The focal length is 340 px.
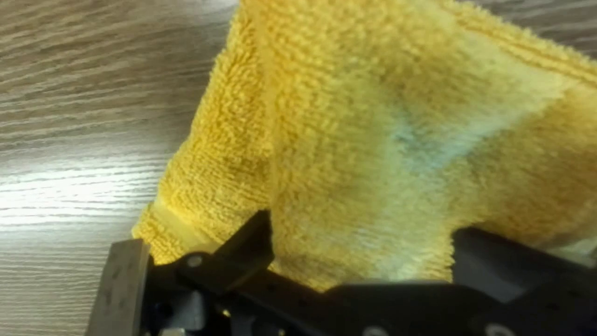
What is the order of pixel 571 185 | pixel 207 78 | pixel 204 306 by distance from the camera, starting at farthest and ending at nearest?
pixel 207 78 > pixel 571 185 > pixel 204 306

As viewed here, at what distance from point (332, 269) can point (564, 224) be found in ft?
0.278

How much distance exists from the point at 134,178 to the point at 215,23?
0.275 feet

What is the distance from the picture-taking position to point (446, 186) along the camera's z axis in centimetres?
13.0

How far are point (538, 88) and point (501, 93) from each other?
0.011 m

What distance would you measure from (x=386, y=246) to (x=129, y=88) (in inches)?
5.09

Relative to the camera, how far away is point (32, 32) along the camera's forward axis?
15.5 cm

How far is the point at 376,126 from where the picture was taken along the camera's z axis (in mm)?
125

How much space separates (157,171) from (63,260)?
3.67 inches

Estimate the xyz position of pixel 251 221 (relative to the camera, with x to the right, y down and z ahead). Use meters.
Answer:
(-0.019, 0.021, 0.135)

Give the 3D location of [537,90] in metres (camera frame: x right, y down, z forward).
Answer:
(0.077, -0.025, 0.110)

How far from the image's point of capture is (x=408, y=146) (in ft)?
0.417

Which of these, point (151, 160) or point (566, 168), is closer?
point (566, 168)

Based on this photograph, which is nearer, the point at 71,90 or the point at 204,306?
the point at 204,306

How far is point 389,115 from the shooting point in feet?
0.406

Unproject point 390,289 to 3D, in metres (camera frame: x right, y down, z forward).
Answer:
(0.023, 0.031, 0.088)

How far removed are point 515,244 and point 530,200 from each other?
20mm

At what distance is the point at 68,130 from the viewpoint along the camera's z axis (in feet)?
0.548

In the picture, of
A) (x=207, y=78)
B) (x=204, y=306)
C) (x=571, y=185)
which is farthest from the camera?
(x=207, y=78)

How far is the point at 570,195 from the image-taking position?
116 mm

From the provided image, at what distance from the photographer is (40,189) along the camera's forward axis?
0.603 ft

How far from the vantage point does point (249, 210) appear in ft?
0.480

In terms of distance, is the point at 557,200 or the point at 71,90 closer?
the point at 557,200
